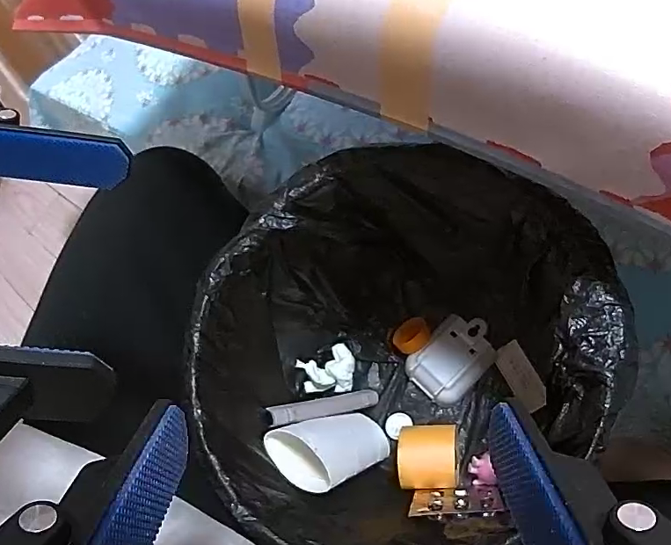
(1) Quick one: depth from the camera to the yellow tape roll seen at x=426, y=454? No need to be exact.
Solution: 357 millimeters.
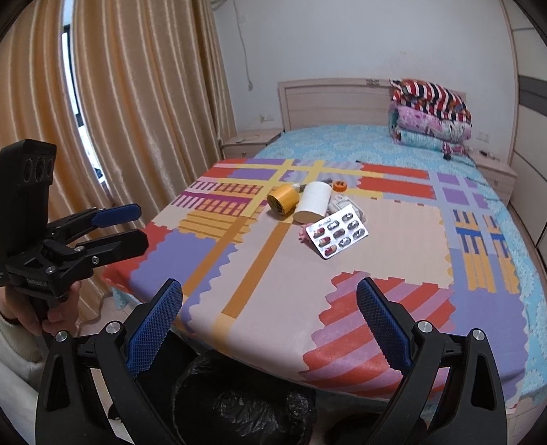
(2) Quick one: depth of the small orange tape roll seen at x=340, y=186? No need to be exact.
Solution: 440 millimeters.
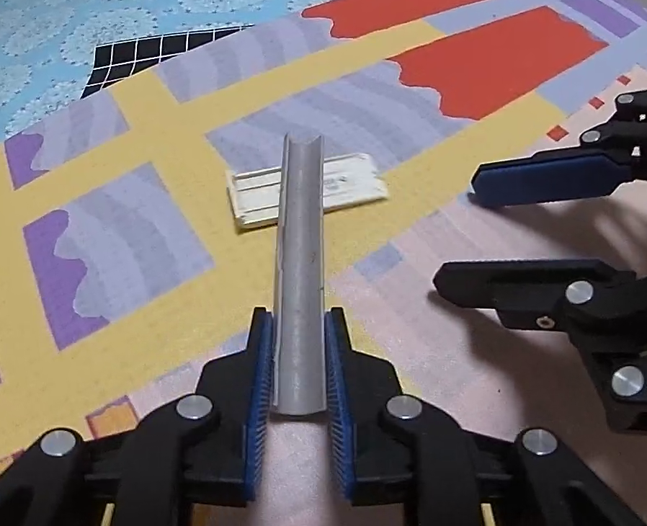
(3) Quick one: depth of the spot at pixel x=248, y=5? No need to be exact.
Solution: 814 millimeters.
